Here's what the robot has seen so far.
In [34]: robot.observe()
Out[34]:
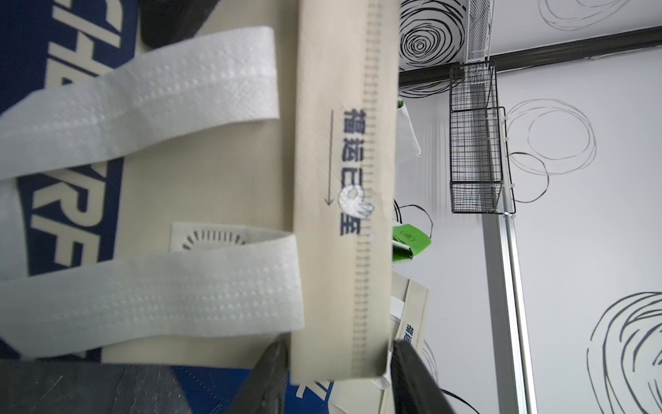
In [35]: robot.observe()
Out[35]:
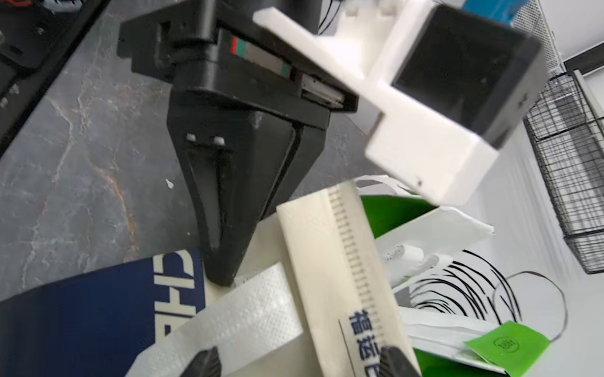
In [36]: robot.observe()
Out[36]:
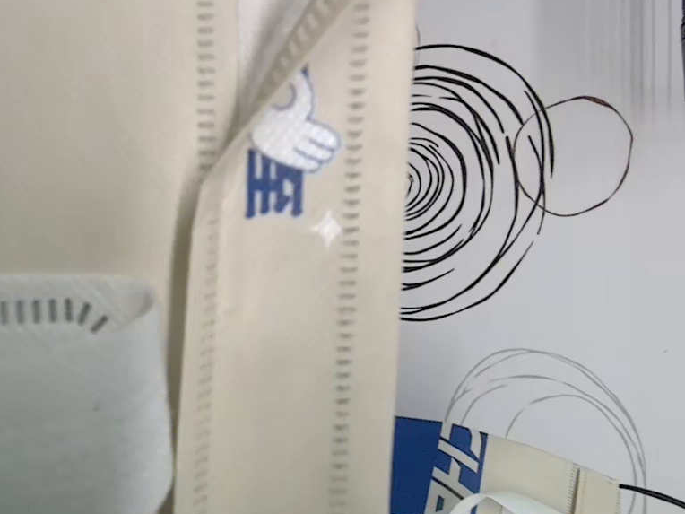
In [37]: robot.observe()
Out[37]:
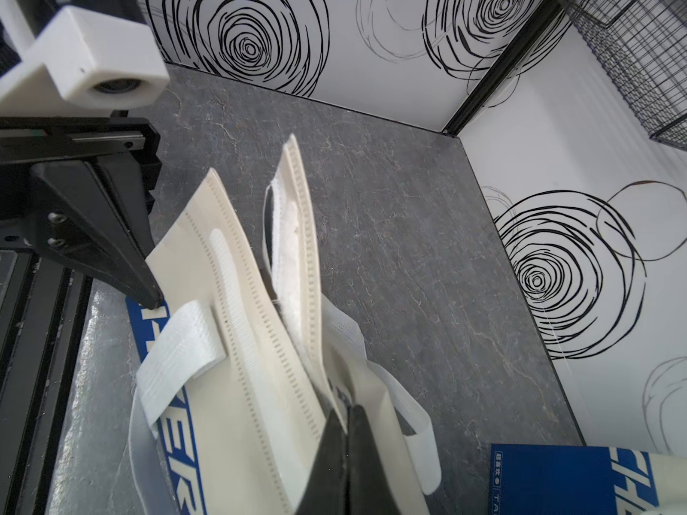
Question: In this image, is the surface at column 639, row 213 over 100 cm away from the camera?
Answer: No.

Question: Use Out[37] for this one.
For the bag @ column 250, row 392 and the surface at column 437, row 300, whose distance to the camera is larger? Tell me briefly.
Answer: The surface at column 437, row 300, by depth.

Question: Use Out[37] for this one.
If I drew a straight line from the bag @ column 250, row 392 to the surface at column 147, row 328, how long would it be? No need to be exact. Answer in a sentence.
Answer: That's roughly 10 cm.

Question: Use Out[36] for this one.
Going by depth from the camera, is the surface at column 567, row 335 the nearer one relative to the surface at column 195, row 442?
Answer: No.

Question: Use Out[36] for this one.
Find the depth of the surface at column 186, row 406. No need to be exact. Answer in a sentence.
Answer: I'd estimate 9 cm.

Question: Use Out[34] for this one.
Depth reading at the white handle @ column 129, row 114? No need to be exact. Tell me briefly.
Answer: 9 cm from the camera.

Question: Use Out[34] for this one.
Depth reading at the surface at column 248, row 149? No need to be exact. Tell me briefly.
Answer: 9 cm or so.

